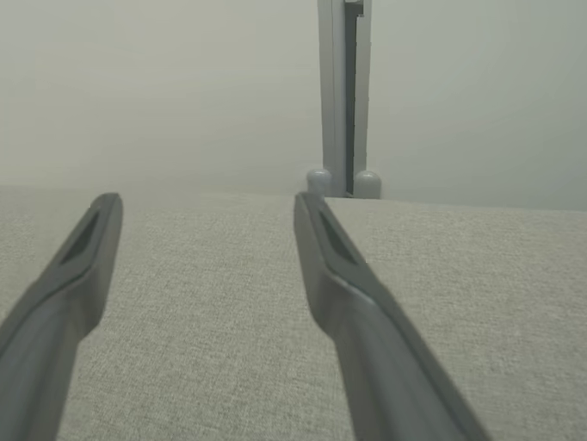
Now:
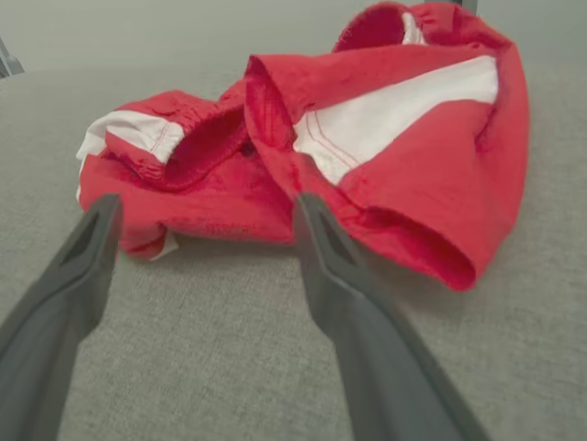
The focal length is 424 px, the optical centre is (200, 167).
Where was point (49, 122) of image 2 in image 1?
out of view
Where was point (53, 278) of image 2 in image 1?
on the gripper
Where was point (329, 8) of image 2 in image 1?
[240, 134]
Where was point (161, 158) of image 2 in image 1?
hidden
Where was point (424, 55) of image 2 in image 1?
hidden
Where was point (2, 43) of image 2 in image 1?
out of view
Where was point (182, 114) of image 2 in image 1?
hidden
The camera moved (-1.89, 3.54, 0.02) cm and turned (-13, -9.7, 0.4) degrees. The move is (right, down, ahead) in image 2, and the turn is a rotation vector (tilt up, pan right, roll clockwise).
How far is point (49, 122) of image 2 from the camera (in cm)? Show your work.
Match in image 1: out of view, so can't triangulate
Depth ≈ 38.5 cm
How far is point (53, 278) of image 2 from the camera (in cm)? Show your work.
Match in image 1: it moves with the camera, so can't triangulate
Depth ≈ 8.1 cm
